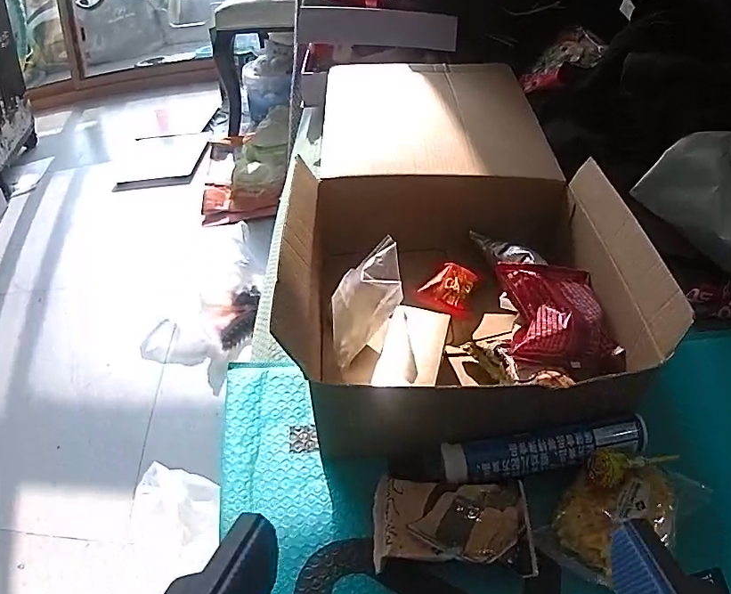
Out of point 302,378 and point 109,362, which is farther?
point 109,362

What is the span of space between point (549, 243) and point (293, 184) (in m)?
0.267

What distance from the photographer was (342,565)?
315mm

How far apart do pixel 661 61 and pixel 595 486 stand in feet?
1.293

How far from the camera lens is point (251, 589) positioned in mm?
92

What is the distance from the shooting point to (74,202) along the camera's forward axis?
141.5 cm

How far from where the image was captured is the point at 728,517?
0.321 meters

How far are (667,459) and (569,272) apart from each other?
0.592ft

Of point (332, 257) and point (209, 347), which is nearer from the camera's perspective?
point (332, 257)

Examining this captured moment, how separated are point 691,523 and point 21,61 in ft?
9.724

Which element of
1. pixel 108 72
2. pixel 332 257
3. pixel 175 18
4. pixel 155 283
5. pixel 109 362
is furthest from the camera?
pixel 175 18

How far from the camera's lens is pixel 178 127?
168.5cm

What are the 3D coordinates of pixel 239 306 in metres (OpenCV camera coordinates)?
(-0.252, 0.015, 1.079)

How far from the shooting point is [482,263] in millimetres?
526

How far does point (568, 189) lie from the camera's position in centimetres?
48.7

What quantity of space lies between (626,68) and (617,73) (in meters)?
0.034

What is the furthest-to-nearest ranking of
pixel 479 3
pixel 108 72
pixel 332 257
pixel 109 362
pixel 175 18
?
pixel 175 18, pixel 108 72, pixel 109 362, pixel 479 3, pixel 332 257

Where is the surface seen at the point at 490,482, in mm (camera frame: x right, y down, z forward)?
(82, 122, 340)

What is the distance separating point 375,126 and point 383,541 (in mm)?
398

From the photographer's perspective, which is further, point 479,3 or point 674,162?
point 479,3

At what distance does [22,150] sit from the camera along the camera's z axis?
168.7 cm

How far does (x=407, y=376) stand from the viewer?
376 millimetres

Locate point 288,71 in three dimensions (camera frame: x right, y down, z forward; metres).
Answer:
(-0.243, -0.681, 1.543)
